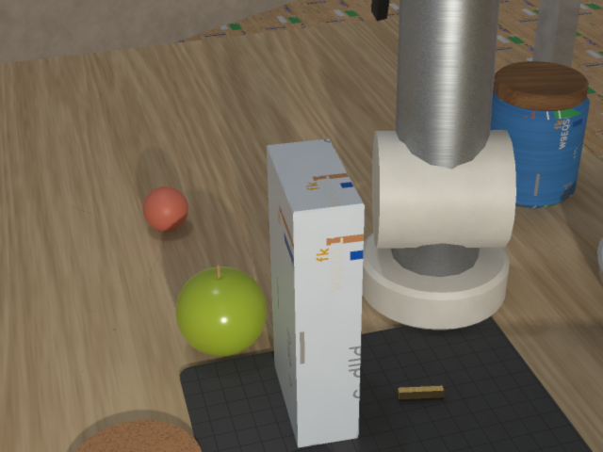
In this picture, how far from the camera is the ball located at (165, 208)?
(A) 269 cm
(B) 147 cm
(C) 80 cm
(D) 495 cm
C
Estimate how far from the lens the box located at (316, 288) is.
(A) 17 cm
(B) 95 cm
(C) 30 cm
(D) 53 cm
D
Which object lies further away from the lens, the spot at pixel (493, 285) or the jar located at (542, 127)?
(A) the jar located at (542, 127)
(B) the spot at pixel (493, 285)
A
Which one is more distant from the lens: the spot at pixel (333, 321) or the spot at pixel (185, 210)?
(A) the spot at pixel (333, 321)
(B) the spot at pixel (185, 210)
B
